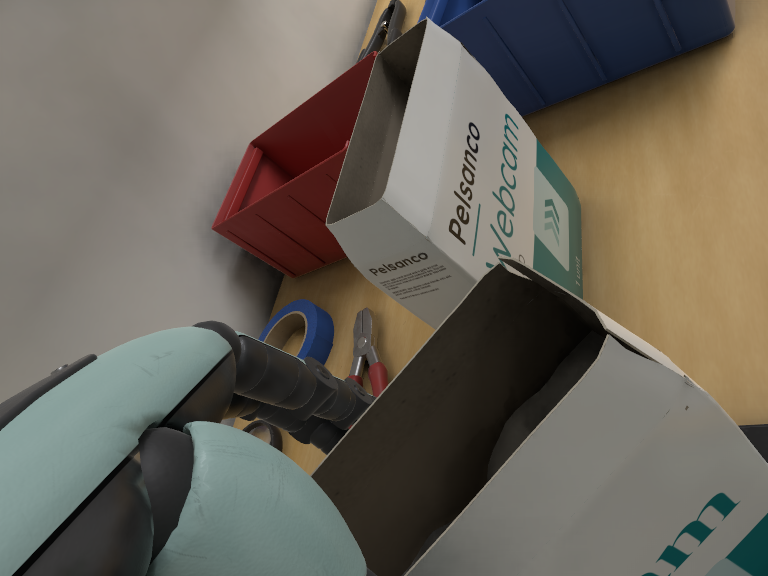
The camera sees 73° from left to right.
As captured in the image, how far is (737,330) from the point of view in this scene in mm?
286

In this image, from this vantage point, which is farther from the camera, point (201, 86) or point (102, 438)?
point (201, 86)

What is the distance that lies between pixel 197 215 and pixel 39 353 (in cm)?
23.7

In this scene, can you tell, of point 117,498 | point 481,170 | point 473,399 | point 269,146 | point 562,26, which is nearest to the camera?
point 117,498

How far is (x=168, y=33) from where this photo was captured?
26.47 inches

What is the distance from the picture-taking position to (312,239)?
1.937ft

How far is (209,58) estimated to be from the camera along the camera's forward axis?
2.337ft

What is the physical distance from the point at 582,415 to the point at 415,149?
17.7 cm

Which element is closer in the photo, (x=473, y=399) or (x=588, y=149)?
(x=473, y=399)

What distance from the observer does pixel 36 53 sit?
0.54 m

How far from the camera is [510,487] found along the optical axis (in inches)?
4.21

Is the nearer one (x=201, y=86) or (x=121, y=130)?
(x=121, y=130)

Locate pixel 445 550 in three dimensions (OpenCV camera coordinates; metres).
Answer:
(0.013, 0.055, 0.107)

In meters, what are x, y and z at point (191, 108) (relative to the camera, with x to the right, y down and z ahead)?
(-0.250, -0.234, 0.671)

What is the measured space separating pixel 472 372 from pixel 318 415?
49mm

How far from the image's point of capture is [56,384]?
7.5 cm

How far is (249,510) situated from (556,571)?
0.293 feet

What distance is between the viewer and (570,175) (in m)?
0.43

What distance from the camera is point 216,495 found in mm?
70

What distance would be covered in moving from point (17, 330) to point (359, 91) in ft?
1.37

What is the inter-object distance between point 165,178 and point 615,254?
0.51 metres

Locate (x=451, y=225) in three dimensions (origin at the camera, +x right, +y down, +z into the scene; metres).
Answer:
(0.033, -0.031, 0.255)

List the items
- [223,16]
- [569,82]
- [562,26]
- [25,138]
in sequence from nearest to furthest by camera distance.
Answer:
[562,26] < [569,82] < [25,138] < [223,16]
